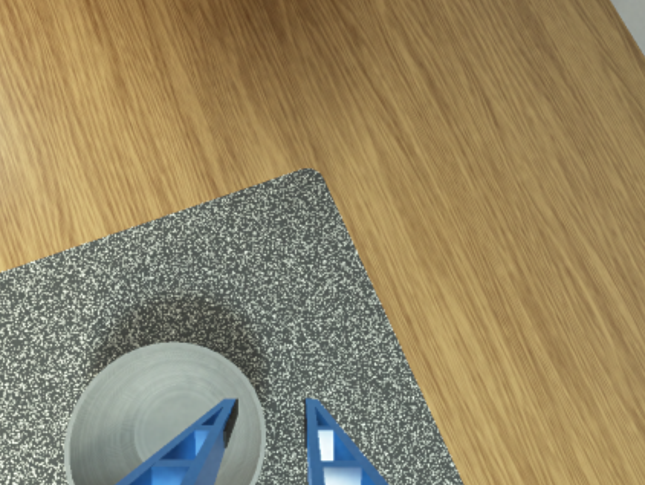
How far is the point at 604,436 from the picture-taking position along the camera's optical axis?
11.85 inches

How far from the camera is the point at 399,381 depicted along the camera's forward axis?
0.289 m

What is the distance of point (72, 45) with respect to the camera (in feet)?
1.106

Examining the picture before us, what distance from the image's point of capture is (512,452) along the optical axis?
28.5cm

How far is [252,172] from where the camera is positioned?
0.326 m

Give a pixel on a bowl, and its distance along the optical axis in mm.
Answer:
(158, 412), 251 mm

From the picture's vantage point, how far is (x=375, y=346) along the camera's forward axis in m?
0.295

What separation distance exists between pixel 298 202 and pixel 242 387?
0.514ft

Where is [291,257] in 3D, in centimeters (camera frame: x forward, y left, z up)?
(30.7, 2.6, -1.4)

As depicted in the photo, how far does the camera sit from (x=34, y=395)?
245mm

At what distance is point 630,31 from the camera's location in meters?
0.440

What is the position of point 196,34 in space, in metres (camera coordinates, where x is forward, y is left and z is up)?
(0.360, 0.114, 0.182)

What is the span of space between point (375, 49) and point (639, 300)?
32.6cm
